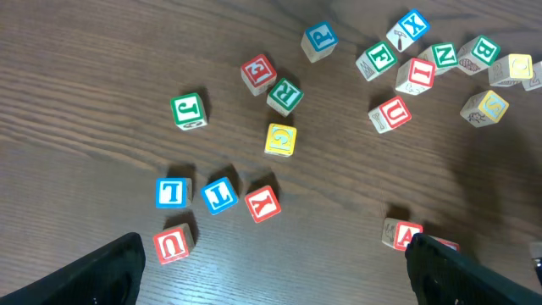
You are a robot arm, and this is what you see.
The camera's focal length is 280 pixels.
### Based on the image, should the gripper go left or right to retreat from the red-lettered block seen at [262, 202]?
right

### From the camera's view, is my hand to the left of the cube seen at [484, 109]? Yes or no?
yes

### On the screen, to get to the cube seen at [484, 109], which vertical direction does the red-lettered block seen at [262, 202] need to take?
up

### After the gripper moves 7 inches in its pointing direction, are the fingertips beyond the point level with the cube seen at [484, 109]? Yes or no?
no

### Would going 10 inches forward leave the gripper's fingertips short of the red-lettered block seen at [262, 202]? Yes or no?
no

